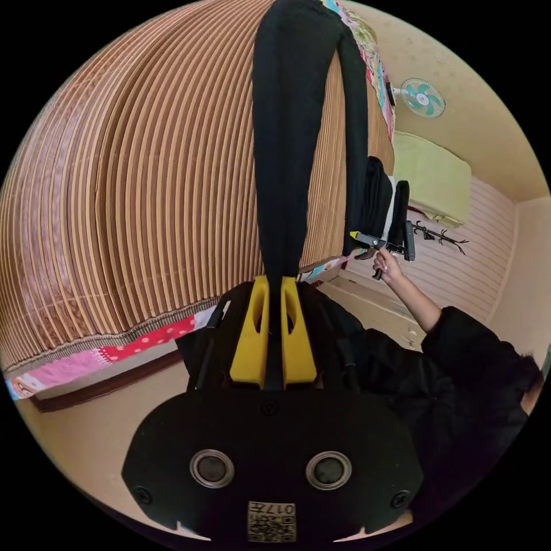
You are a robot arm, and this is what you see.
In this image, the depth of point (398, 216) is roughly 61 centimetres.
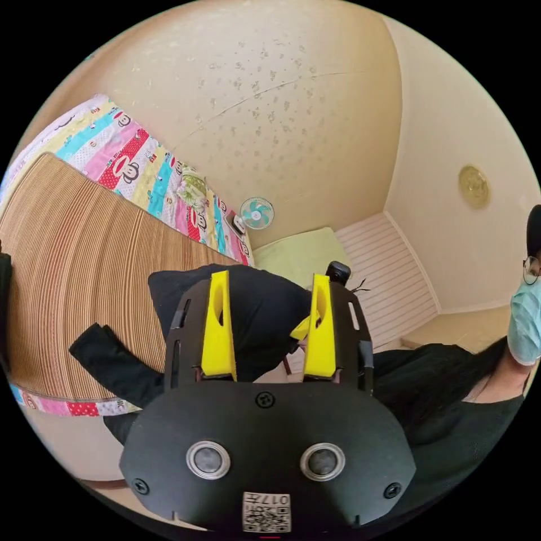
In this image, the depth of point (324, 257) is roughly 227 centimetres.
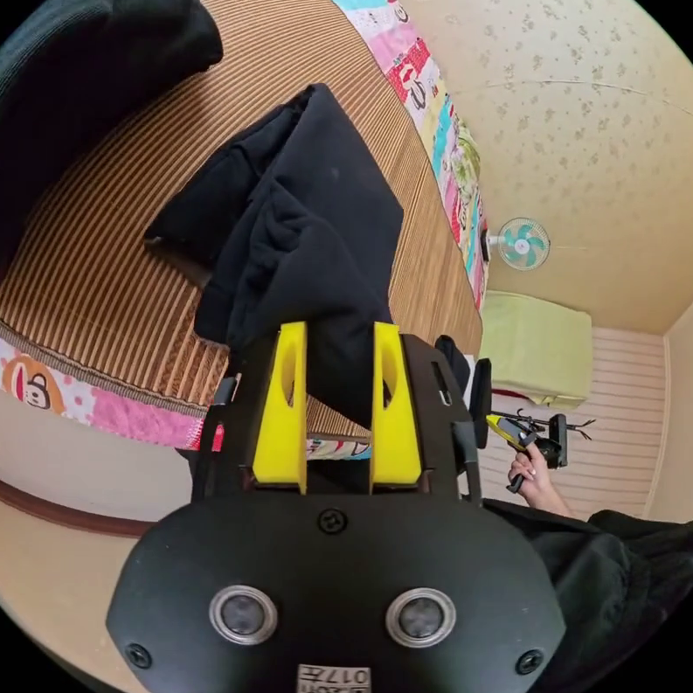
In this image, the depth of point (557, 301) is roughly 186 centimetres.
